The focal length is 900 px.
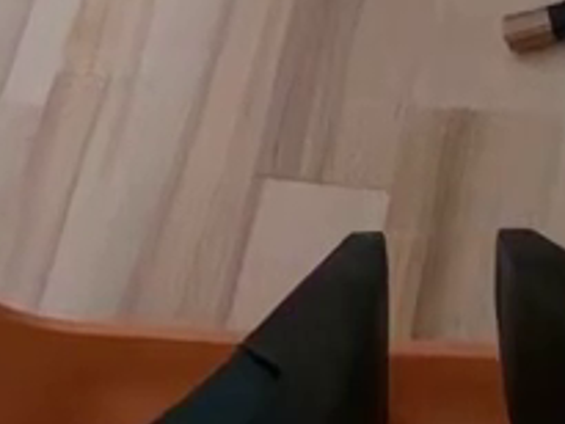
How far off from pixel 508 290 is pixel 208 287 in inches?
7.21

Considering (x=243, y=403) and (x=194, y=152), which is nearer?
(x=243, y=403)

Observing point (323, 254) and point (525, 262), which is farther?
point (323, 254)

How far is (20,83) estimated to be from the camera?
331 mm

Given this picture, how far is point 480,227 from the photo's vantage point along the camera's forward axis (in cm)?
23.6

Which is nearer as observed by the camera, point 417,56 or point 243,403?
point 243,403

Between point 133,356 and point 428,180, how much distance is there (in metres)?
0.091

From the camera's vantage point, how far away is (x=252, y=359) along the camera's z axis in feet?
0.242

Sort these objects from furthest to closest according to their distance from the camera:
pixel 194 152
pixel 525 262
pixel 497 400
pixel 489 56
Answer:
pixel 194 152, pixel 489 56, pixel 497 400, pixel 525 262

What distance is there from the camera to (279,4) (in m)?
0.287

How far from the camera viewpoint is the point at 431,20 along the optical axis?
0.849 ft

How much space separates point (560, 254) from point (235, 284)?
6.96 inches

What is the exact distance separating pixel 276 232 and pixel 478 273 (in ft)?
0.204

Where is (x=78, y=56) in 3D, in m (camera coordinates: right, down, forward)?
(-0.073, -0.056, 0.322)

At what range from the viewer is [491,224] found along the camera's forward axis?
0.771 feet

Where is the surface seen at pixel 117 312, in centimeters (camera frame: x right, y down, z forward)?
(-5.0, 3.0, 28.4)

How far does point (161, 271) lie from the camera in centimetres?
28.1

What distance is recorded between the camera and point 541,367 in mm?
86

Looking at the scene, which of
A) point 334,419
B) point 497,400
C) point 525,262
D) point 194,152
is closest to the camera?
point 334,419

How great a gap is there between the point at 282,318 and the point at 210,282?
19.0 centimetres

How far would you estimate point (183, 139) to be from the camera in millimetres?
290

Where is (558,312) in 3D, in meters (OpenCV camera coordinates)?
(0.025, 0.009, 0.081)

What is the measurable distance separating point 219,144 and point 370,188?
55 millimetres
